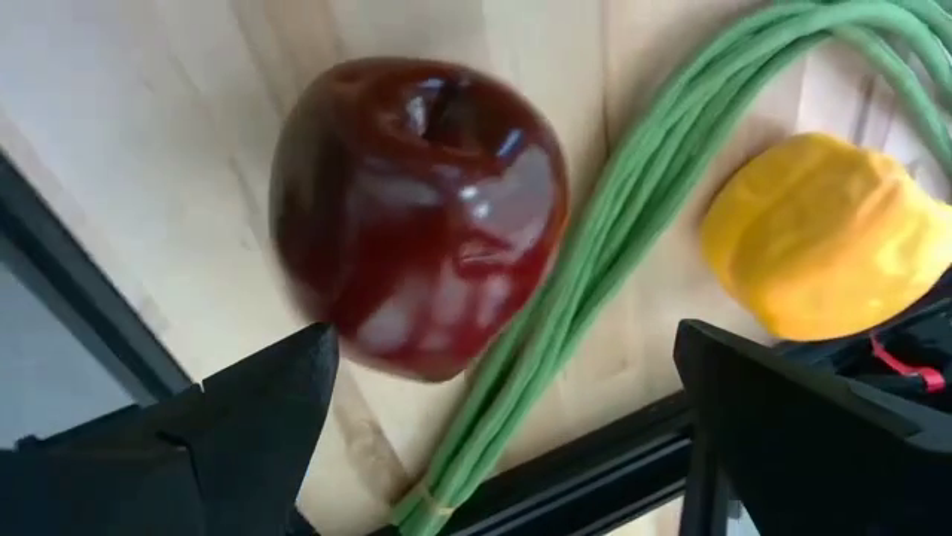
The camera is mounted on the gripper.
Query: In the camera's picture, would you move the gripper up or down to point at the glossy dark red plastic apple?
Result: up
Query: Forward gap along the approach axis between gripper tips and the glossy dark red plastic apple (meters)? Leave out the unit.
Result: 0.006
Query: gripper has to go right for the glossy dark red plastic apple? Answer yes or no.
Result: no
